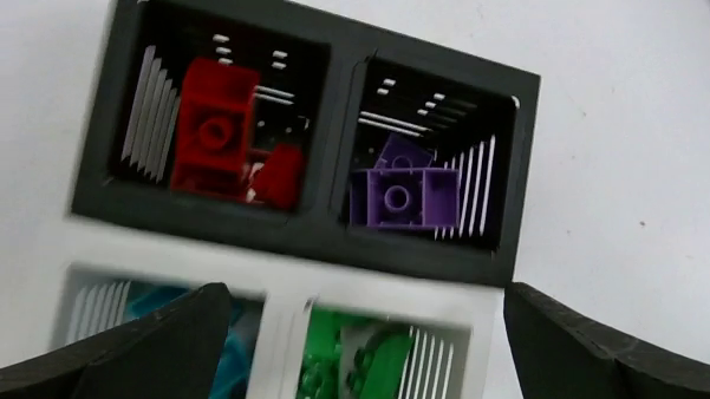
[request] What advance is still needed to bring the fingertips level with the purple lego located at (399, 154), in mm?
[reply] Approximately 148 mm.
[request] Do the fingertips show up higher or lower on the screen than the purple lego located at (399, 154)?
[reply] Lower.
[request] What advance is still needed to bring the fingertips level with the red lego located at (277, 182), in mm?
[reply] Approximately 106 mm.
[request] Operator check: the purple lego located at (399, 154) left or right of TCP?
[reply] Right.
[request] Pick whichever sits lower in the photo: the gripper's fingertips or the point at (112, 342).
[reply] The point at (112, 342).
